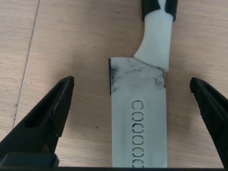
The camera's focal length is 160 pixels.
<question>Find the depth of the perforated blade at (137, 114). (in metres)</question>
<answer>about 0.123 metres</answer>
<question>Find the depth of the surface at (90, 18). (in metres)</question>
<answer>about 0.150 metres</answer>
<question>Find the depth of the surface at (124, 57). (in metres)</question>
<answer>about 0.142 metres</answer>
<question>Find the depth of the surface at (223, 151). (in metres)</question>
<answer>about 0.084 metres</answer>
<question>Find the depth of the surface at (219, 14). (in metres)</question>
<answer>about 0.145 metres</answer>
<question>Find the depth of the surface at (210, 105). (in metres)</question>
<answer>about 0.096 metres</answer>
